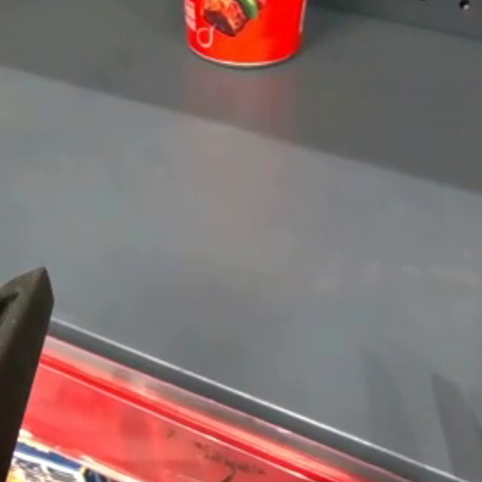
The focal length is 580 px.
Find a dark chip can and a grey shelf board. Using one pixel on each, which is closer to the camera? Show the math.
Dark chip can: at (241, 23), depth ≈ 28.1 cm
Grey shelf board: at (277, 217), depth ≈ 22.2 cm
Compare the depths: 22.2 < 28.1
Answer: grey shelf board
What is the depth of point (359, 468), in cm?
16.3
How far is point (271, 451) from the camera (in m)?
0.166
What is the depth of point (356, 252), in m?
0.211
